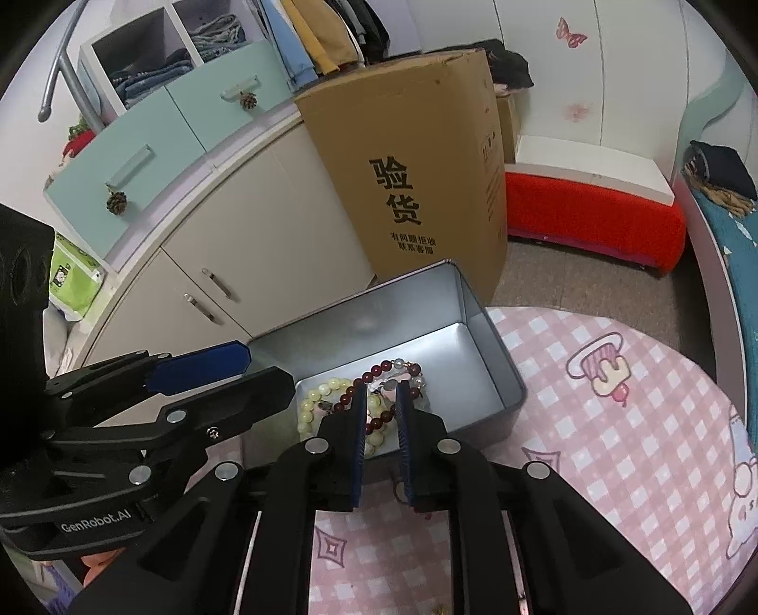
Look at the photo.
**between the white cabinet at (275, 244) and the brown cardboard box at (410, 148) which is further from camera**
The white cabinet.

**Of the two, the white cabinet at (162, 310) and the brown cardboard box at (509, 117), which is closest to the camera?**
The white cabinet.

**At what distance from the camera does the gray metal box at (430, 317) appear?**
Roughly 202 millimetres.

